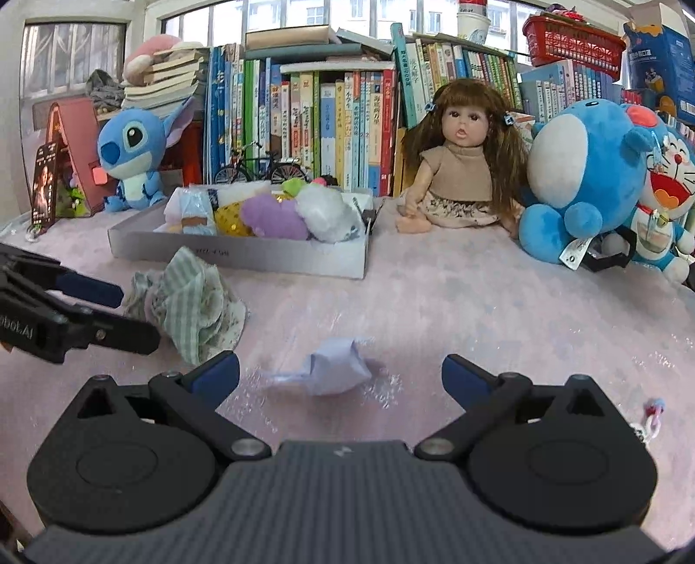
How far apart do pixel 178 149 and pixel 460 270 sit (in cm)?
55.3

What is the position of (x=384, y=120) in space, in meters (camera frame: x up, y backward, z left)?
(0.273, -0.511, -0.070)

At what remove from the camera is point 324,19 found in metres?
0.651

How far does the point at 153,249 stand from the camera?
305 mm

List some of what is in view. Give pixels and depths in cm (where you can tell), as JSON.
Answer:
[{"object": "blue round plush", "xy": [582, 182], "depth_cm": 27.9}, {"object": "crumpled pale paper tissue", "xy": [334, 367], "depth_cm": 16.5}, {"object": "doll", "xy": [460, 165], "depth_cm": 42.0}, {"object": "Doraemon plush", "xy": [664, 204]}, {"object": "Stitch plush", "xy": [130, 155], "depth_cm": 42.1}]

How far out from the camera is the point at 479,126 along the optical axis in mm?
378

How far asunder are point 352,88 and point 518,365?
1.674ft

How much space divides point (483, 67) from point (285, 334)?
1.863 ft

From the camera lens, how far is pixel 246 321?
23.7 centimetres

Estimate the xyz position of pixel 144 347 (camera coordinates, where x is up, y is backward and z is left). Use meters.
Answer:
(-0.039, -0.154, 0.111)

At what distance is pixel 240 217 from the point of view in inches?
13.47

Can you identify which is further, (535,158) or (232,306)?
(535,158)

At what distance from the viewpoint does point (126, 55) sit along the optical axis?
24.18 inches

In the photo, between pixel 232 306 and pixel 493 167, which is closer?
pixel 232 306

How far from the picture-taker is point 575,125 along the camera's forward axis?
0.278 metres

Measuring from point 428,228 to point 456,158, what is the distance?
116 millimetres

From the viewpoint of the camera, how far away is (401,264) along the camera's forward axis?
327 mm

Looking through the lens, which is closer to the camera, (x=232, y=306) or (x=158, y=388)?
(x=158, y=388)
